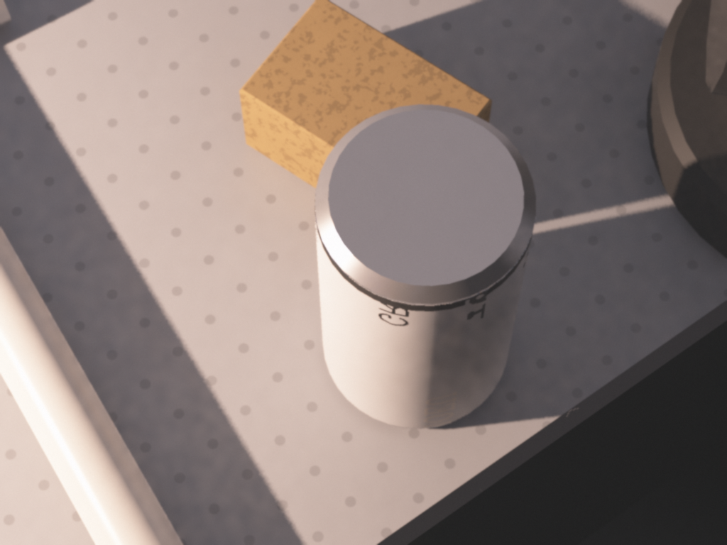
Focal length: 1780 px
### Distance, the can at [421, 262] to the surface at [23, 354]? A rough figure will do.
6 in

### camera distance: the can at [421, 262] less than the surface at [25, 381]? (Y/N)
Y

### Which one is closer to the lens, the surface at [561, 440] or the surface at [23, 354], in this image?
the surface at [561, 440]

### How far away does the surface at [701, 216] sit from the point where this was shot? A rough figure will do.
25 in

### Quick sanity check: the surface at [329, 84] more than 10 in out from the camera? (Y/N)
Y

